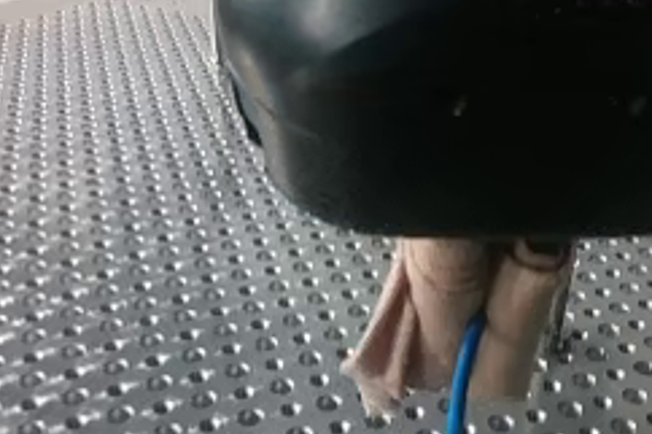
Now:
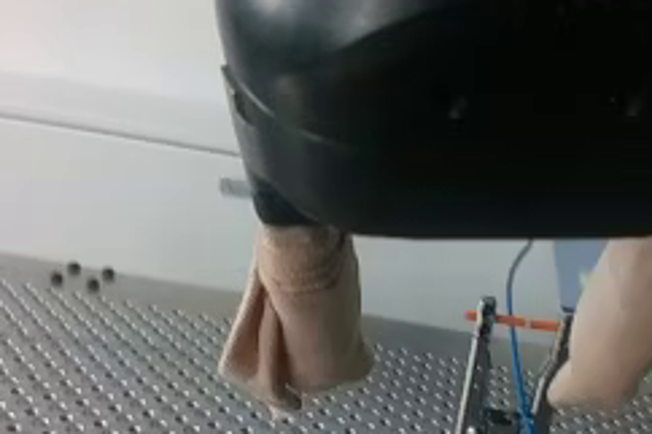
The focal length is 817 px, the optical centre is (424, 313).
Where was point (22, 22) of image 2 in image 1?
out of view
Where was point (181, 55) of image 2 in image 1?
out of view
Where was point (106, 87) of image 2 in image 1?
out of view
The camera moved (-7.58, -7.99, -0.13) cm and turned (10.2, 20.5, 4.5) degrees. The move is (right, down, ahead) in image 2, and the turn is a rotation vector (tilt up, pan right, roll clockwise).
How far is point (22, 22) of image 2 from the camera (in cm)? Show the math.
In image 1: out of view, so can't triangulate
Depth ≈ 114.4 cm
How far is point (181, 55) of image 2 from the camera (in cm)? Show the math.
In image 1: out of view, so can't triangulate
Depth ≈ 115.2 cm
